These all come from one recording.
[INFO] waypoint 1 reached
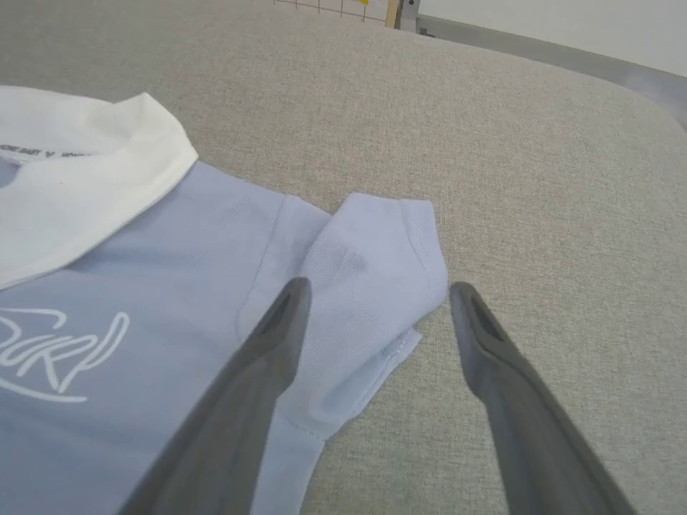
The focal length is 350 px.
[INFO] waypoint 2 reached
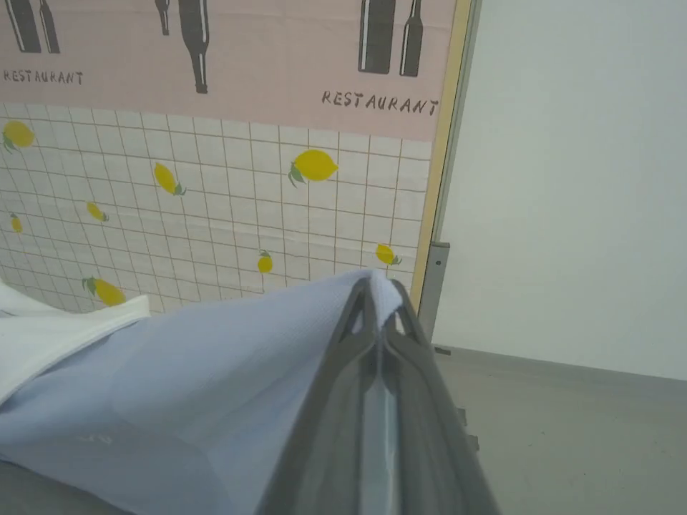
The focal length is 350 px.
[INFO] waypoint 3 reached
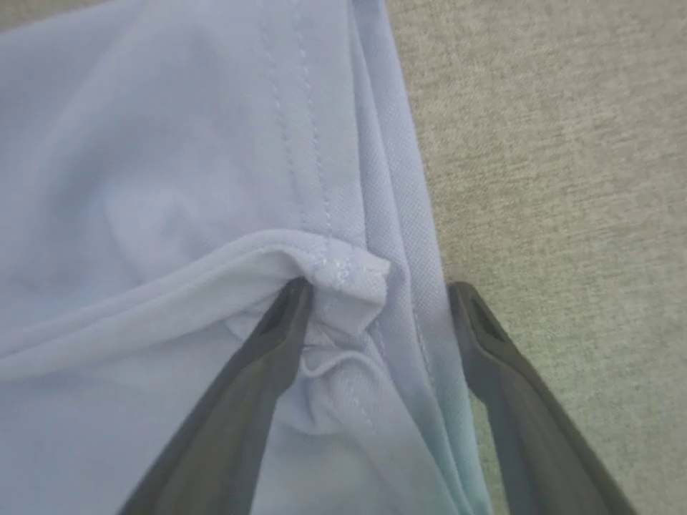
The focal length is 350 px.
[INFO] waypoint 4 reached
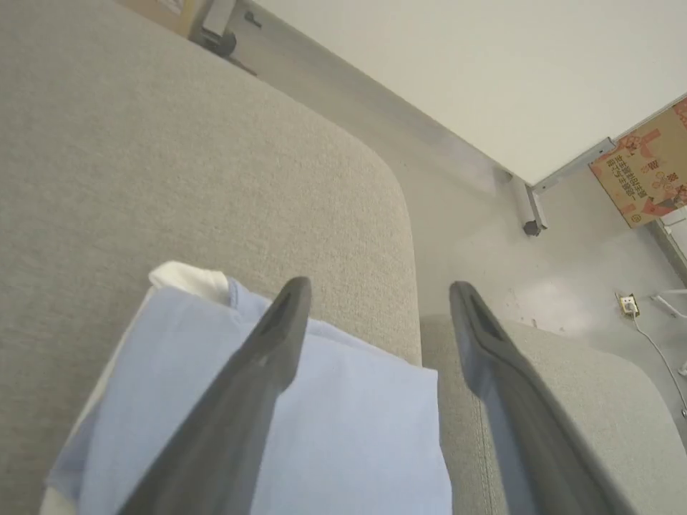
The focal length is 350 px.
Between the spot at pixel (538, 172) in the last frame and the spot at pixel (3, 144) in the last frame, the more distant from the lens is the spot at pixel (538, 172) in the last frame.
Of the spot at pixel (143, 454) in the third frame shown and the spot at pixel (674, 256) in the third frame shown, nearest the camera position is the spot at pixel (674, 256) in the third frame shown.
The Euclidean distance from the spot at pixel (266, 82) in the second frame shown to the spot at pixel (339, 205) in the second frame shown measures 21 centimeters.
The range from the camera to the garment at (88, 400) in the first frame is 14 centimeters.
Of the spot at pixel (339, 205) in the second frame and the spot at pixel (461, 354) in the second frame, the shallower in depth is the spot at pixel (339, 205) in the second frame.
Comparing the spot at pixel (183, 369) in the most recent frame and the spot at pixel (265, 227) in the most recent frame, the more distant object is the spot at pixel (265, 227) in the most recent frame.
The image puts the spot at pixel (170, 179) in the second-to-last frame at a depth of 10 centimeters.
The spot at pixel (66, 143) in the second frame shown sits 62 centimeters from the camera.
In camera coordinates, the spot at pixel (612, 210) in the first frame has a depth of 23 centimeters.
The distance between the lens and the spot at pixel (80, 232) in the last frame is 19 centimeters.
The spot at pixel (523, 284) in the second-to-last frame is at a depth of 9 centimeters.
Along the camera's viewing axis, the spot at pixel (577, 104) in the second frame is 58 centimeters out.
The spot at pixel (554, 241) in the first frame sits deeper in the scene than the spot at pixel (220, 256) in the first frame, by 3 centimeters.
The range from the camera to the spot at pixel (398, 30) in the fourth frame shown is 85 centimeters.
